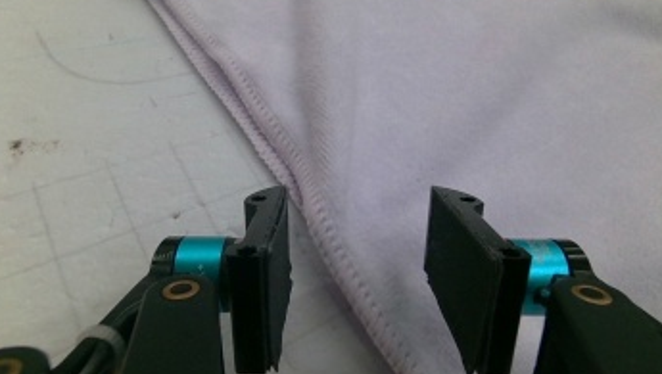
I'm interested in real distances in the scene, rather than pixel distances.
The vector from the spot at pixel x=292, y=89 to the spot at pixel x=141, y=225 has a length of 8 centimeters.
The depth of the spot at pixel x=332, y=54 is 18 centimeters.
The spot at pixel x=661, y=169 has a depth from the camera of 19 centimeters.
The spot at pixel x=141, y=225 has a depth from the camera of 11 centimeters.
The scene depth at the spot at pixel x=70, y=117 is 13 centimeters.
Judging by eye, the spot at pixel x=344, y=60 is 18 centimeters from the camera.
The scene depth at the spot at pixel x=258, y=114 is 15 centimeters.
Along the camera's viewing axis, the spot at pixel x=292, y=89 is 16 centimeters out.
